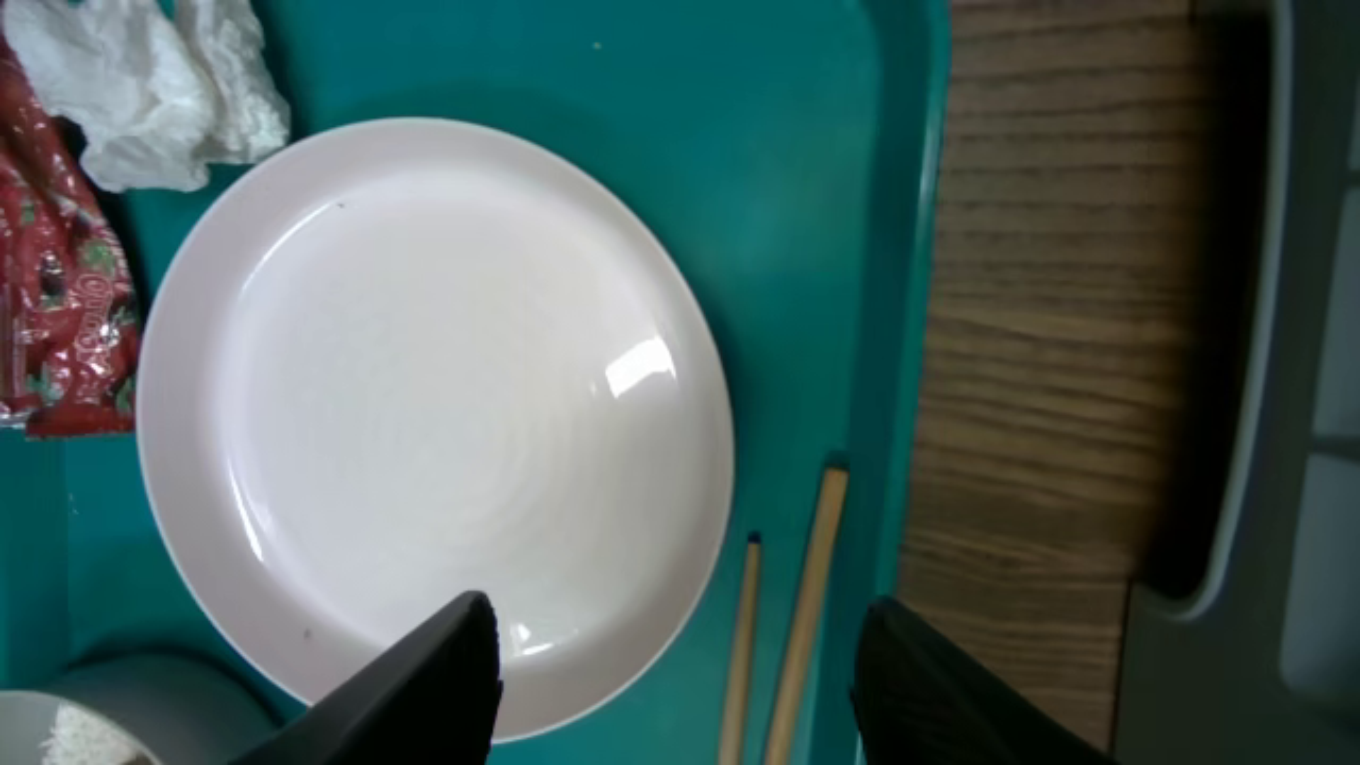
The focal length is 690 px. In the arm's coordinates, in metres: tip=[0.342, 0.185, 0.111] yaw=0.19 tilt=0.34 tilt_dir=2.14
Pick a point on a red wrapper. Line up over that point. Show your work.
Red wrapper: pixel (69, 300)
Where the gripper would land: (719, 468)
Offset right in the image: about -0.208 m
Offset up in the image: about 0.044 m
Image right, in the arm's axes = (cos(yaw), sin(yaw)) = (cos(0.19), sin(0.19)) = (0.982, 0.189)
Image up, in the arm's axes = (-sin(yaw), cos(yaw)) = (-0.189, 0.982)
Move = offset right * image right + offset up * image up = -0.208 * (0.982, 0.189) + 0.044 * (-0.189, 0.982) = (-0.213, 0.004) m
Goal = tip + move = (0.342, 0.185) + (-0.213, 0.004) = (0.129, 0.189) m
Length of the move = sqrt((-0.213)^2 + 0.004^2) = 0.213 m
Lined up before the move (within 0.02 m)? 0.213 >= 0.02, so no
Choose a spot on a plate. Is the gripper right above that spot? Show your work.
Plate: pixel (436, 415)
Where the gripper would land: (719, 468)
Offset right in the image: about -0.090 m
Offset up in the image: about 0.009 m
Image right, in the arm's axes = (cos(yaw), sin(yaw)) = (cos(0.19), sin(0.19)) = (0.982, 0.189)
Image up, in the arm's axes = (-sin(yaw), cos(yaw)) = (-0.189, 0.982)
Move = offset right * image right + offset up * image up = -0.090 * (0.982, 0.189) + 0.009 * (-0.189, 0.982) = (-0.090, -0.008) m
Goal = tip + move = (0.342, 0.185) + (-0.090, -0.008) = (0.252, 0.177) m
Length of the move = sqrt((-0.090)^2 + (-0.008)^2) = 0.090 m
Lined up (within 0.02 m)? 0.090 >= 0.02, so no
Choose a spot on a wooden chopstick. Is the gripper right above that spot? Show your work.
Wooden chopstick: pixel (834, 479)
Where the gripper would land: (719, 468)
Offset right in the image: about 0.031 m
Offset up in the image: about -0.006 m
Image right, in the arm's axes = (cos(yaw), sin(yaw)) = (cos(0.19), sin(0.19)) = (0.982, 0.189)
Image up, in the arm's axes = (-sin(yaw), cos(yaw)) = (-0.189, 0.982)
Move = offset right * image right + offset up * image up = 0.031 * (0.982, 0.189) + (-0.006) * (-0.189, 0.982) = (0.032, 0.000) m
Goal = tip + move = (0.342, 0.185) + (0.032, 0.000) = (0.374, 0.185) m
Length of the move = sqrt(0.032^2 + 0.000^2) = 0.032 m
Lined up (within 0.02 m)? 0.032 >= 0.02, so no
